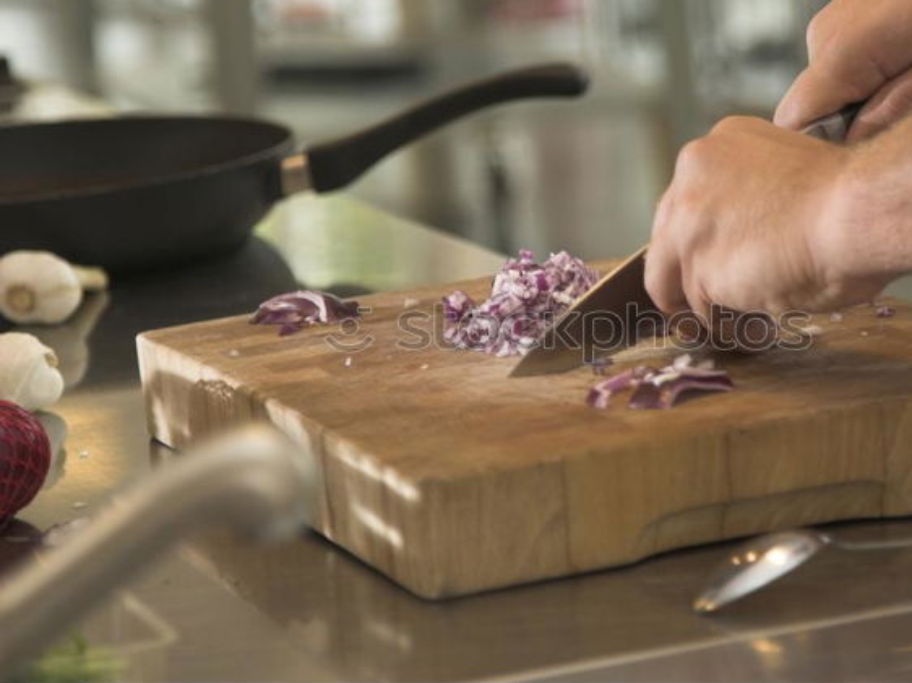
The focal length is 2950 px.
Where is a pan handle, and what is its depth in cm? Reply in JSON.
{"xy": [429, 119], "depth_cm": 194.3}
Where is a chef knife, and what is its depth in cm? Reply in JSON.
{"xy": [623, 297], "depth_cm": 145.6}
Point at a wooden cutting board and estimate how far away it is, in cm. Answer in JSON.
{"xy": [619, 468], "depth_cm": 128.0}
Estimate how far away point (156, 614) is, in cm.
127.2
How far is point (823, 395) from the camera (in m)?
1.337
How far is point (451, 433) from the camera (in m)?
1.312
